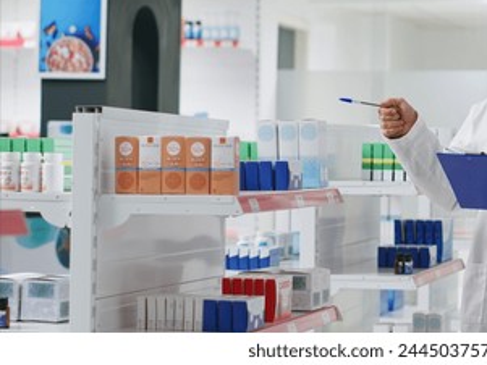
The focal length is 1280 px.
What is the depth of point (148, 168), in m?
3.555
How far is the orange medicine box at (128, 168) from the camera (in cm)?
358.2
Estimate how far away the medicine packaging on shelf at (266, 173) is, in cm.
381.1
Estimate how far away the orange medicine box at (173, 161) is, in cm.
353.3
